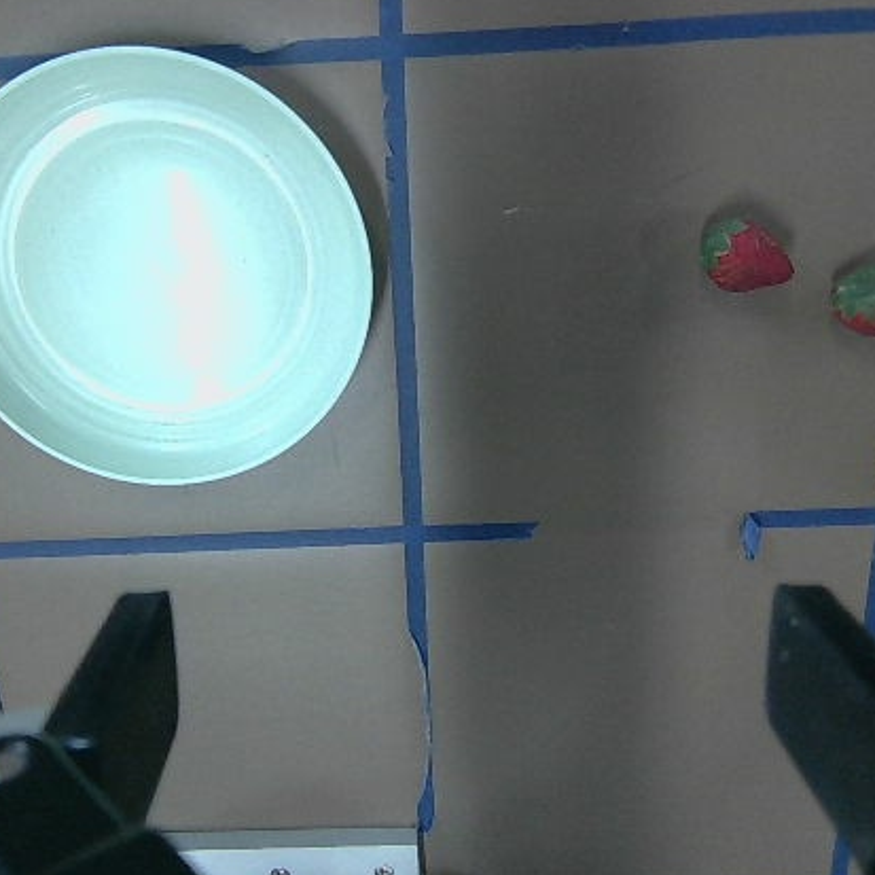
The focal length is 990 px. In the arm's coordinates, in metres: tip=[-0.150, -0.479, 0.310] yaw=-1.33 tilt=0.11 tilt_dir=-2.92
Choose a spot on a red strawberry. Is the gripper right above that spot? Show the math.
Red strawberry: pixel (742, 257)
Spot straight below the gripper: (439, 243)
Offset right in the picture ≈ 0.130 m
Offset up in the picture ≈ -0.003 m
Picture right, in the arm's axes = (cos(yaw), sin(yaw)) = (cos(-1.33), sin(-1.33)) = (0.238, -0.971)
Picture up, in the arm's axes = (-sin(yaw), cos(yaw)) = (0.971, 0.238)
Move = offset right · picture right + offset up · picture up = 0.130 · (0.238, -0.971) + (-0.003) · (0.971, 0.238) = (0.028, -0.127) m
New position = tip + move = (-0.150, -0.479) + (0.028, -0.127) = (-0.122, -0.606) m
Distance to move = √(0.028² + (-0.127)²) = 0.130 m
Lined up (within 0.02 m)? 0.130 ≥ 0.02, so no
